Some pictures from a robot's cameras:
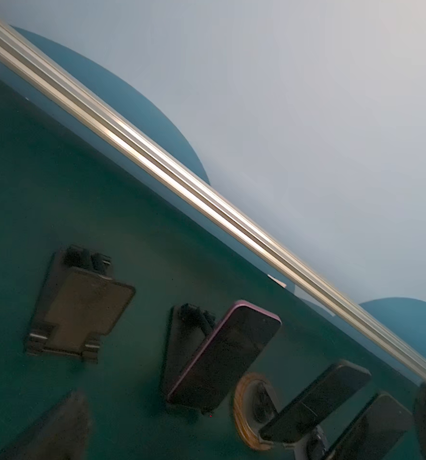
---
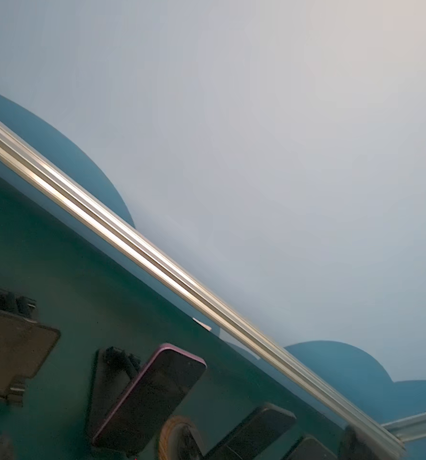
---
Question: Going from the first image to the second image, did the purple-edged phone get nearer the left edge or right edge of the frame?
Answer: Left edge

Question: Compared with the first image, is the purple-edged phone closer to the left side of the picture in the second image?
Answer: Yes

